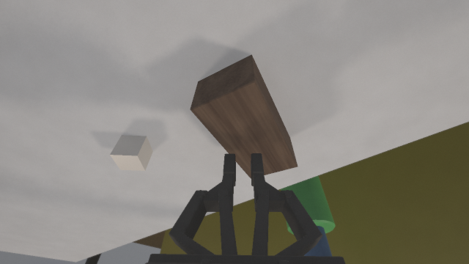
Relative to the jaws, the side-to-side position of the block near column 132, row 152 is 113 mm left.
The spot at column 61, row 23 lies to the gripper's left.
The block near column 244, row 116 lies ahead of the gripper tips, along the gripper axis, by 12 mm.
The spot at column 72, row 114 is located 179 mm from the end effector's fingertips.
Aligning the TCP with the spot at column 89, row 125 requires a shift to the left.
